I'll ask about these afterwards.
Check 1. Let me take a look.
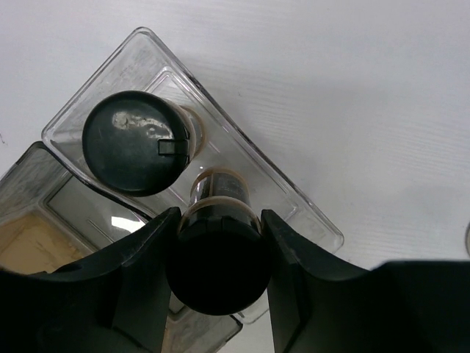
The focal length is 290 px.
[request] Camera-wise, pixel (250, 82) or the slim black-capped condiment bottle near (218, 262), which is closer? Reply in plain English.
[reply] I'd say the slim black-capped condiment bottle near (218, 262).
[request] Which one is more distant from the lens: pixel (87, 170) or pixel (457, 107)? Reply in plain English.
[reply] pixel (457, 107)
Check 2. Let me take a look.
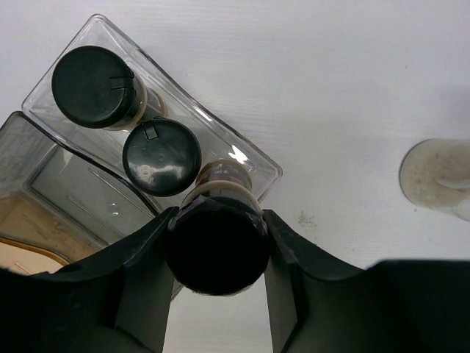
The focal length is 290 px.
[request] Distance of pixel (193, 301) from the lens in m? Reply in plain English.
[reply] Roughly 0.273m from the viewpoint.
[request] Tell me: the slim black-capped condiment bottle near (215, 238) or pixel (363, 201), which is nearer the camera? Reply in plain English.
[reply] The slim black-capped condiment bottle near (215, 238) is closer to the camera.
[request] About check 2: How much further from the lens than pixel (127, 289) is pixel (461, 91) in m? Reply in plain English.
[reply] 0.186m.
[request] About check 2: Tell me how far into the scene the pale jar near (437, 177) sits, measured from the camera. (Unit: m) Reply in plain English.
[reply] About 0.249m.
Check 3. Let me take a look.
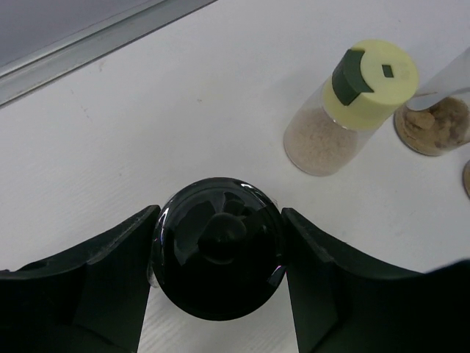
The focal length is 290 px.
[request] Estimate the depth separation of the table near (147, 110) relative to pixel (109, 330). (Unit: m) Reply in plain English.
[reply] I'd say 0.169m.
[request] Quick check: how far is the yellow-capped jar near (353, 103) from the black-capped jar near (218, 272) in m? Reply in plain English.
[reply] That's roughly 0.123m.
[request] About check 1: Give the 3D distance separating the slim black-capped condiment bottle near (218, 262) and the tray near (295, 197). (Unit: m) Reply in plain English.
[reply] About 0.133m, straight-line.
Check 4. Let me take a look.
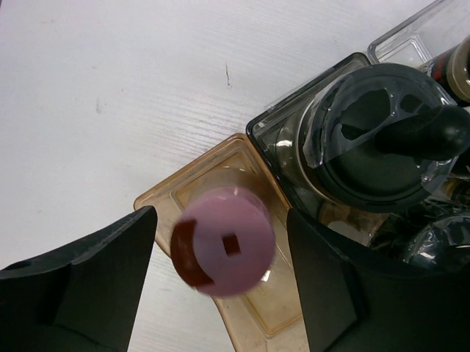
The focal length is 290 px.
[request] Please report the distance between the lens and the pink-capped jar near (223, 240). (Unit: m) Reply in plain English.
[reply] It's about 0.121m away.
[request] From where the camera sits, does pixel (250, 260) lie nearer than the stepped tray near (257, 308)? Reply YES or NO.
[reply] YES
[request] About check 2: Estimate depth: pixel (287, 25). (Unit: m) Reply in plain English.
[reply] That's 0.245m.
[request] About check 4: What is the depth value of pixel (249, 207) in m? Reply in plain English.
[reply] That's 0.120m.
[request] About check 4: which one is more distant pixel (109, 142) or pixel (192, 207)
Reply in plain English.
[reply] That's pixel (109, 142).
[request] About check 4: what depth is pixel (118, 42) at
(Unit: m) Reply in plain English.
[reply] Maybe 0.229m.
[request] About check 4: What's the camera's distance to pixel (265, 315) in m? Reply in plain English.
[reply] I'd say 0.237m.
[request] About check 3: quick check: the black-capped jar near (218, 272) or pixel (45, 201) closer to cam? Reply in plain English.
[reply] The black-capped jar near (218, 272) is nearer the lens.
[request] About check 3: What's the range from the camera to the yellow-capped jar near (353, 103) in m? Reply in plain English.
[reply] Roughly 0.167m from the viewpoint.
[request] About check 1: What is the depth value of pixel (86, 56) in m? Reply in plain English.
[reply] About 0.202m.
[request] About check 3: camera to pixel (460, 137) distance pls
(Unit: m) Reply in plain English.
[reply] About 0.234m.
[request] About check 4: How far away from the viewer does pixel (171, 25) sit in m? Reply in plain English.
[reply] Looks like 0.226m.
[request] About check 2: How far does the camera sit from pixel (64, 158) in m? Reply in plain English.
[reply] It's about 0.245m away.
